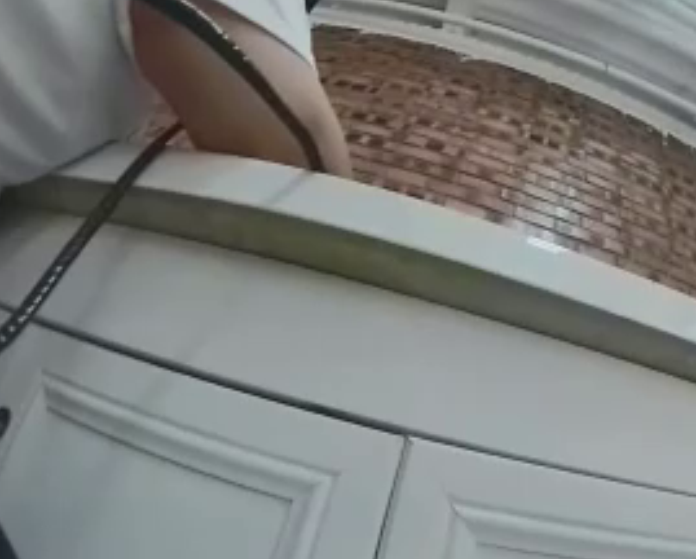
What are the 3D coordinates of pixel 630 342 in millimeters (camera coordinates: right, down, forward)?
(182, 33, 213)

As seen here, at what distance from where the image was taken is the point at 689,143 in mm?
1437

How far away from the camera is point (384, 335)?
0.830 feet

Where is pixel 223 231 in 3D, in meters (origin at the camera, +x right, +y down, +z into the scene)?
(-0.086, -0.034, 0.304)

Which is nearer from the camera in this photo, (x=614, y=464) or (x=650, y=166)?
(x=614, y=464)

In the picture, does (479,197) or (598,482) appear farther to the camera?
(479,197)

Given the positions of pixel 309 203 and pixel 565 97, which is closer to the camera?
pixel 309 203

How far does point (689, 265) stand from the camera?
0.922 meters

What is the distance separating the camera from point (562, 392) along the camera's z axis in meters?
0.212

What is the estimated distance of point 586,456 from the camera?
18.2 cm

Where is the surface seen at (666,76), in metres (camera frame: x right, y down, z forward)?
(1.408, -1.173, 1.553)

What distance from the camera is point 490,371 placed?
22.8 centimetres

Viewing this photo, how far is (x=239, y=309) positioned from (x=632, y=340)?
0.262 metres

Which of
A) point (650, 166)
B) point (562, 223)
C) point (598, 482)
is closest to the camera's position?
point (598, 482)

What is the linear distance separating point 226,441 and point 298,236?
132 mm

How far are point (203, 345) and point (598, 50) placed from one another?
2225 mm

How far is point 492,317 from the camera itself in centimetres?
25.2

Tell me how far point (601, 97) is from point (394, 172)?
1.213 meters

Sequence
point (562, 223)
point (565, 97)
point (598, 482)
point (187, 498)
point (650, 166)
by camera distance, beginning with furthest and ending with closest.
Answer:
point (565, 97) → point (650, 166) → point (562, 223) → point (187, 498) → point (598, 482)

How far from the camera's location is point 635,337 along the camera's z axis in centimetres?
20.8

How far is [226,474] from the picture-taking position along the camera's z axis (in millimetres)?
211

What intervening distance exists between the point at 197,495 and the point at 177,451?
1.11 inches

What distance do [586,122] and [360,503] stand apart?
1705 mm
